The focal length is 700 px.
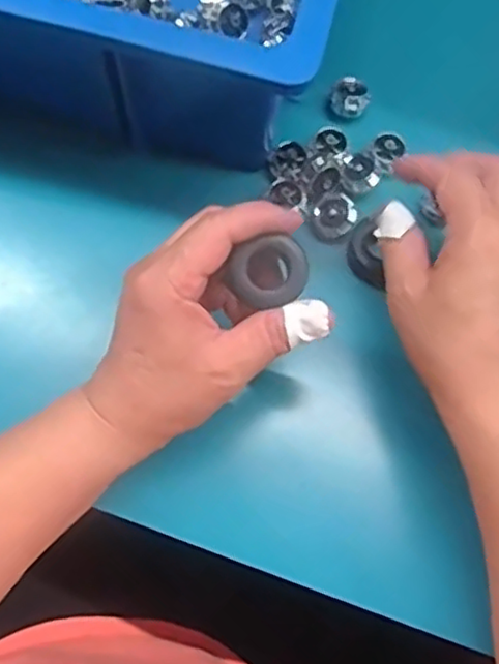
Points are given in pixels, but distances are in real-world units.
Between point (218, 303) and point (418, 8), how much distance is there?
351 mm

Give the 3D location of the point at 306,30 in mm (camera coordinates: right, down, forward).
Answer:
(27, -141, 346)

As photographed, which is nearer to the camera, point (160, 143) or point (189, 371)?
point (189, 371)

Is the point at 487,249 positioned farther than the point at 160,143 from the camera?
No

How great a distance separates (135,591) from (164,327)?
0.321m

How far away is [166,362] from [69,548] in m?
0.305

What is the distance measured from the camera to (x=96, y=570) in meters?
0.555

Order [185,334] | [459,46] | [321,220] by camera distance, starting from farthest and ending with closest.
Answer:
[459,46]
[321,220]
[185,334]

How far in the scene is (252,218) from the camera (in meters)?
0.332

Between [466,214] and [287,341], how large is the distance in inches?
4.12

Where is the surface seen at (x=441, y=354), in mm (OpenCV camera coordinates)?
(91, 12, 335)

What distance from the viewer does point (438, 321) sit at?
13.25 inches

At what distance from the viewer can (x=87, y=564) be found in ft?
1.820

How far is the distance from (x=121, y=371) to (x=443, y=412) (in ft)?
0.512

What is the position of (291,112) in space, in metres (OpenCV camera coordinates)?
(0.026, -0.138, 0.460)

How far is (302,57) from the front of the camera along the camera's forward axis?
0.342 meters

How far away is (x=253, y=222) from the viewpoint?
332 millimetres

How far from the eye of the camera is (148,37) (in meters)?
0.339

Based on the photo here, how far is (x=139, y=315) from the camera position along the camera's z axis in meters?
0.323

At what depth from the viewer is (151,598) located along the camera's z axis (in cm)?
55.1

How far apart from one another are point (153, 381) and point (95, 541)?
0.957 feet

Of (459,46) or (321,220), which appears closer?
(321,220)

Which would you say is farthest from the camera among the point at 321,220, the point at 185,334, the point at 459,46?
the point at 459,46
